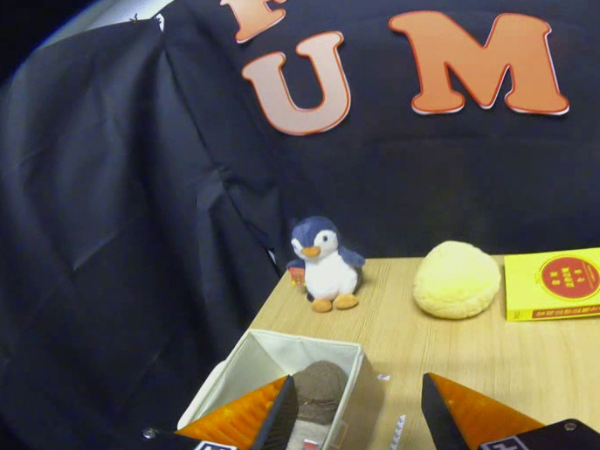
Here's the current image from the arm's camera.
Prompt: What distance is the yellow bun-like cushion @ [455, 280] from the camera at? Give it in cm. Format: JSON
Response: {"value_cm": 44.1}

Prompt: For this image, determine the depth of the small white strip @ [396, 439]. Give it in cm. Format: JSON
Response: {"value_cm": 29.6}

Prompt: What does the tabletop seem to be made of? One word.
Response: Wood

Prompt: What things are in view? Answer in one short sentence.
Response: A plush penguin, a round yellow plush object, a yellow box and an open bin with a dark item inside are in view, with large orange letters on a black curtain behind.

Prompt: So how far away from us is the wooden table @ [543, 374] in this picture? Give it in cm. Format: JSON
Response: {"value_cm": 27.0}

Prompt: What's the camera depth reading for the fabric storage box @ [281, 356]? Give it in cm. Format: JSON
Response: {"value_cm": 43.2}

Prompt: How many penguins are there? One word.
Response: One

